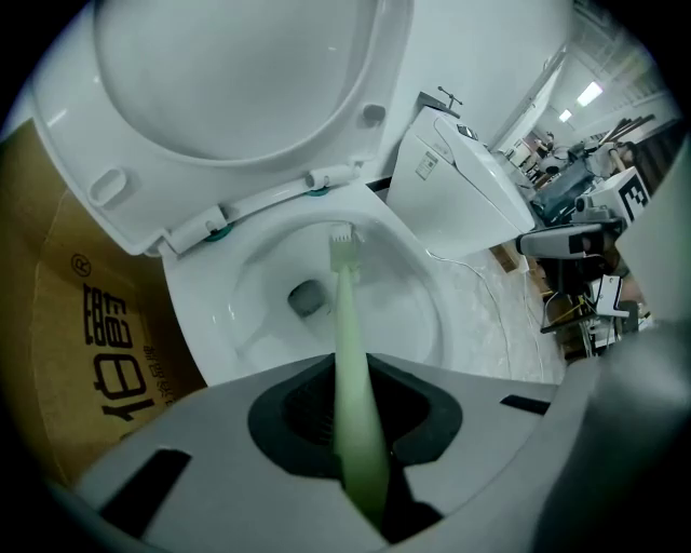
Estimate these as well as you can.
Q1. How far into the scene is the point at <385, 186>, counting from the camera?
A1. 85 centimetres.

Q2. Which of the point at <293, 169> and the point at <435, 282> is at the front, depth-wise?
A2. The point at <293, 169>.

Q3. Let me know the depth of the point at <465, 282>.
A3. 77 centimetres.

Q4. If I'm looking through this camera, how far away is the point at <333, 146>?
A4. 19 centimetres.

Q5. How far does the point at <402, 259> lie from the point of view of this shot?
A5. 27 centimetres.

Q6. i need the depth for the point at <324, 301>
A6. 40 centimetres.

